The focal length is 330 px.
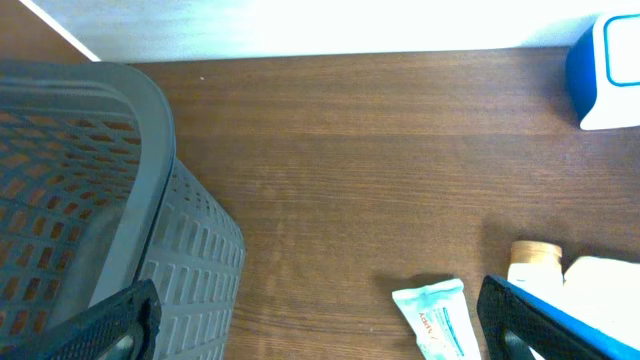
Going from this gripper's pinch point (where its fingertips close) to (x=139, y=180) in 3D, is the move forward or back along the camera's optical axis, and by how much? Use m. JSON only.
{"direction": "forward", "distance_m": 0.086}

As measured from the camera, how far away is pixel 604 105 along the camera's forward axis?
1.294 feet

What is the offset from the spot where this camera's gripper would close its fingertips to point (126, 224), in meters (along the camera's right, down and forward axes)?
(-0.104, -0.010, 0.078)

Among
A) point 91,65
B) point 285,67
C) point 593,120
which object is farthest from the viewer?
point 285,67

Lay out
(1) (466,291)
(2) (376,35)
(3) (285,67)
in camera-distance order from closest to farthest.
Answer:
(1) (466,291)
(2) (376,35)
(3) (285,67)

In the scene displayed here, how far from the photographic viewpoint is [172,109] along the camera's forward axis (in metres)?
0.549

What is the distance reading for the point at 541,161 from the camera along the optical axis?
43.2 cm

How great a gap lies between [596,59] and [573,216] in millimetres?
194

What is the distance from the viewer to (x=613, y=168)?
41.6 cm

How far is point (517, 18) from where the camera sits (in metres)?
0.451

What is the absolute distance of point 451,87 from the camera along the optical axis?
1.602 ft

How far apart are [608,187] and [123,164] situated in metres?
0.580

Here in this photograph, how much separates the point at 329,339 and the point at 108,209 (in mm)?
360

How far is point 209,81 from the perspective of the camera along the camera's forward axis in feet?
1.829

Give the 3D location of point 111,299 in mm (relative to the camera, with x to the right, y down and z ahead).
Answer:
(-50, 29, 77)

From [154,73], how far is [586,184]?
695 millimetres

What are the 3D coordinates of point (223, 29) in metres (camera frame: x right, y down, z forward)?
(-0.155, -0.239, 0.511)

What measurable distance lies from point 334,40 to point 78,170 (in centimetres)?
39.8

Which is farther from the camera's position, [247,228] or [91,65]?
[247,228]

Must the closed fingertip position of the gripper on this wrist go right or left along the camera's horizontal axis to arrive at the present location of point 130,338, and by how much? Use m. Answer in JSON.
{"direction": "left", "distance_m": 0.047}

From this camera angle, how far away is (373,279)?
1.344 feet

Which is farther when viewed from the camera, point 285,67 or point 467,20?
point 285,67

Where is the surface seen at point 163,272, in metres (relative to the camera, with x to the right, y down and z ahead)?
(-0.110, 0.064, 0.225)

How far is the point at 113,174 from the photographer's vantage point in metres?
0.379

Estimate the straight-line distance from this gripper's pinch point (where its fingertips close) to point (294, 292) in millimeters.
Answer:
342

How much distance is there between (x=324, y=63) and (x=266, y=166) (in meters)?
0.199

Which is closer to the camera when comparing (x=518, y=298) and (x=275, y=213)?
(x=518, y=298)
